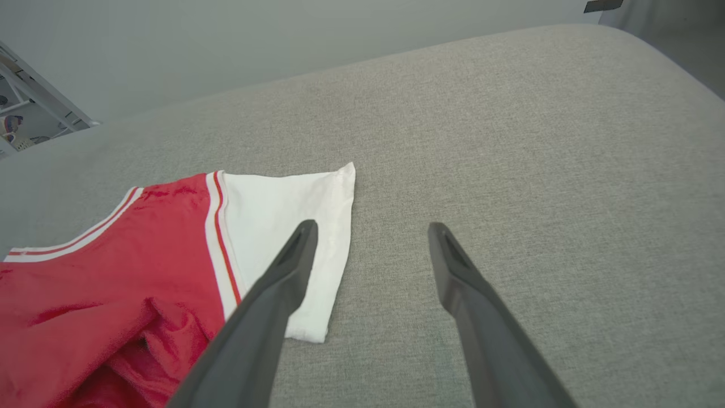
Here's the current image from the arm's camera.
Could you estimate how far the point at (310, 366) is from the camera, in centimeters?
16.6

How much distance separates the camera from the point at (288, 96), in centimeters?
34.2

depth of the point at (559, 198)
(in centimeters)
19.4

Find the distance between the point at (569, 184) and the camera. (in centimeters)
19.9

Estimate depth: the point at (193, 207). (in centimeters)
24.3

Tell me how far into the scene the point at (139, 366) sits, measured from the camera. (in centimeters)
15.9

For this image, determine the depth of the point at (495, 73). (in centimeters)
28.9

